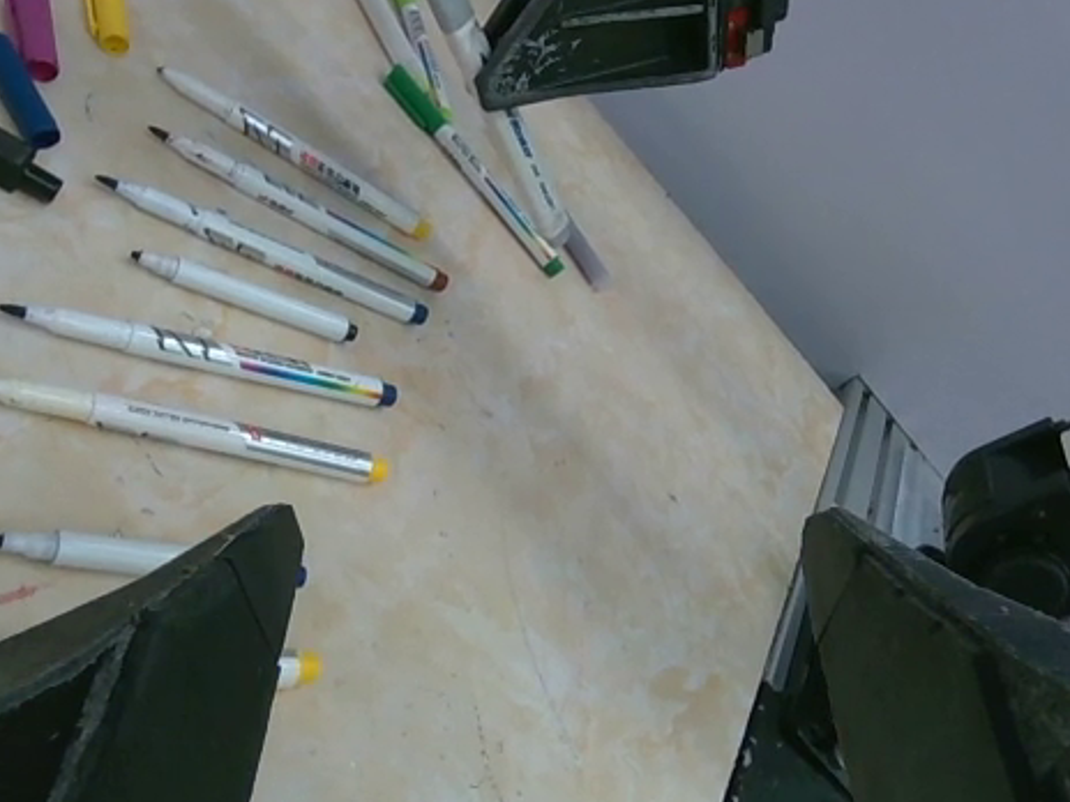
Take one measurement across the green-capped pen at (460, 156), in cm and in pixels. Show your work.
Actual size ≈ 13.9 cm
Edges: (390, 71), (555, 272)
Size in pixels = √((555 − 390)² + (272 − 71)²) = 260 px
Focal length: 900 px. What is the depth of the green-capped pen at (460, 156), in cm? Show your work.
Distance = focal length × actual size / size in pixels = 900 × 13.9 / 260 = 48.1 cm
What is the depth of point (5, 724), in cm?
7.0
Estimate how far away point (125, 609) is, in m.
0.099
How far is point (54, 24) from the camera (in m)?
0.339
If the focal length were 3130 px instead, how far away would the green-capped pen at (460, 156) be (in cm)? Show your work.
Distance = focal length × actual size / size in pixels = 3130 × 13.9 / 260 = 167.3 cm
